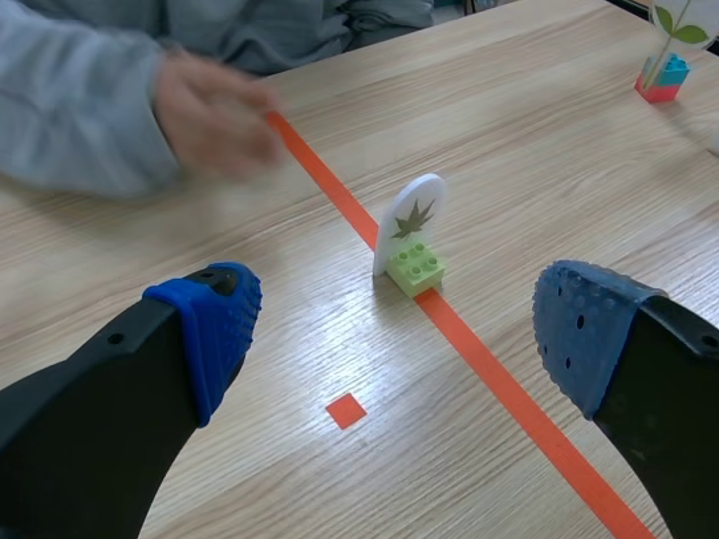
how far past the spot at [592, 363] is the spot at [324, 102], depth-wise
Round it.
~46 cm.
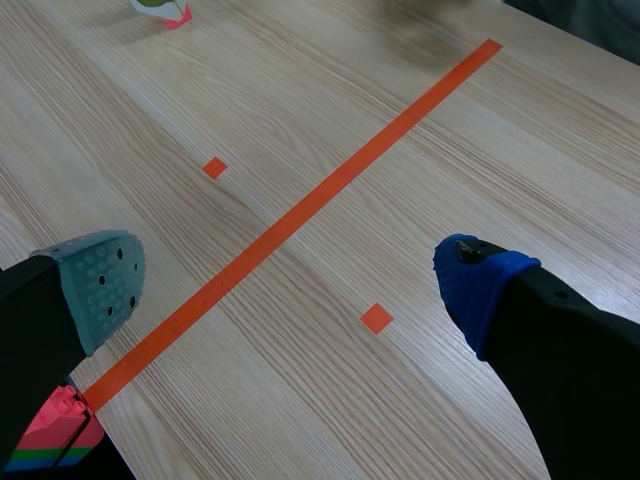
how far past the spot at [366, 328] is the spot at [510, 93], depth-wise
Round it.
~9 cm.
